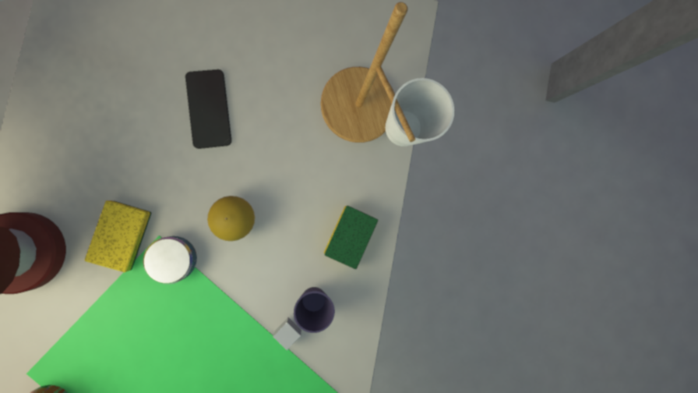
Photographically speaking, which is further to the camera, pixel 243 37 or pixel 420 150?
pixel 420 150

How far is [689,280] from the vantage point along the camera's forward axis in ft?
5.651

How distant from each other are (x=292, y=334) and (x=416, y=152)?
1.111 metres

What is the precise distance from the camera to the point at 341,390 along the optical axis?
719 millimetres

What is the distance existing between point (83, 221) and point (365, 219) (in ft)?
1.714

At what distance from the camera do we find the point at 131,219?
66.7 centimetres

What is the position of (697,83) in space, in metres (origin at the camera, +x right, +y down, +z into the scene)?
(1.670, -0.543, 1.774)

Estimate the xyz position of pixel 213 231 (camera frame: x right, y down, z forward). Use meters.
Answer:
(-0.237, 0.062, 0.649)

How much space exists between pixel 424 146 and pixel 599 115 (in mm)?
846

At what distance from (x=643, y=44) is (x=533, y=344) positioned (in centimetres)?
122.7

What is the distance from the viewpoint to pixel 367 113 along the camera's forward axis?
2.411 feet

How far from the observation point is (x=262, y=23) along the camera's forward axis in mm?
736

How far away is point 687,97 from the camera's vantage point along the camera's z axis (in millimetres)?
1765

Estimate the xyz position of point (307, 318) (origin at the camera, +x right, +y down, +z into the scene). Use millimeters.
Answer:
(-76, 222, 674)

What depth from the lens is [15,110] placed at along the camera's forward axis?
0.682m

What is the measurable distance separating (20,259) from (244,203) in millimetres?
368

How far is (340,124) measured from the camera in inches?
28.67

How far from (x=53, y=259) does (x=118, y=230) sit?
0.114m

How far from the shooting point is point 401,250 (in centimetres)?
158.9

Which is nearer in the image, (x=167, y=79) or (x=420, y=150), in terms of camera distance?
(x=167, y=79)
